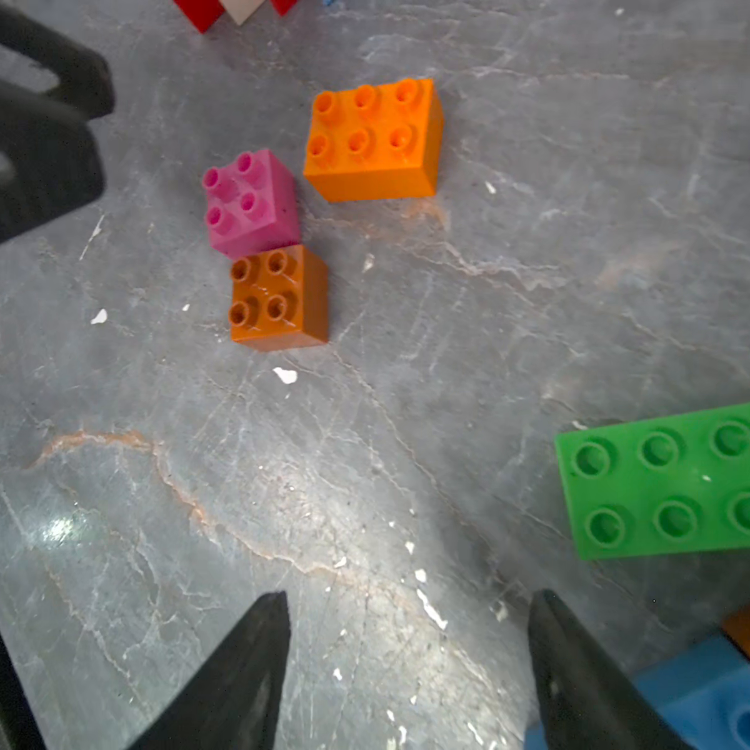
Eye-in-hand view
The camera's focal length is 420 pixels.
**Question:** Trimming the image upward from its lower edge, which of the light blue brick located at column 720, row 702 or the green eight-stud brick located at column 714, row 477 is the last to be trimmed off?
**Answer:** the green eight-stud brick

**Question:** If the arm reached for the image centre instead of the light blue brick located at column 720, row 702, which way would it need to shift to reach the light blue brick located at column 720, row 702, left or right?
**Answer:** right

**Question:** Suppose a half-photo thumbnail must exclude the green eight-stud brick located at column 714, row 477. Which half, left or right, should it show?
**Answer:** left

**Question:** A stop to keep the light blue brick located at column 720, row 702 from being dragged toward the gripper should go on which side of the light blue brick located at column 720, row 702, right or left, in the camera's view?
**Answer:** left

